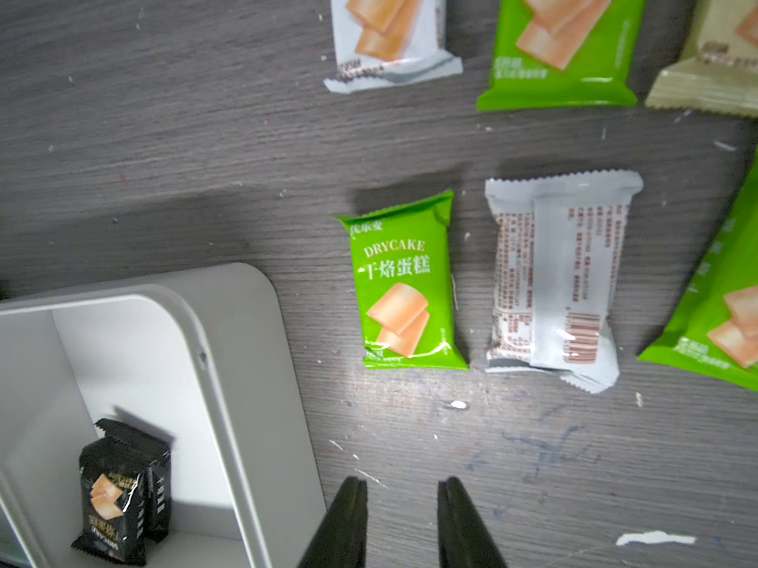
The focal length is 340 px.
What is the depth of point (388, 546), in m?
0.213
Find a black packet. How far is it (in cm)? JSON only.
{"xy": [144, 443], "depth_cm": 22.8}
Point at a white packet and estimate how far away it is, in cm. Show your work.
Position in the image: (560, 217)
Edge pixels: (564, 175), (565, 381)
Size in pixels = √((565 − 564)² + (381 − 175)²) = 206 px
Real size ≈ 7.9 cm
Depth = focal length × real size / size in pixels = 340 × 7.9 / 206 = 13.0 cm
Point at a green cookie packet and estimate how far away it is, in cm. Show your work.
Position in the image: (563, 42)
Edge pixels: (494, 54), (632, 54)
Size in pixels = 632 − 494 = 138 px
Real size ≈ 4.4 cm
Depth = focal length × real size / size in pixels = 340 × 4.4 / 138 = 10.8 cm
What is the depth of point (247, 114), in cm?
16.5
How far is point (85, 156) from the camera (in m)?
0.198
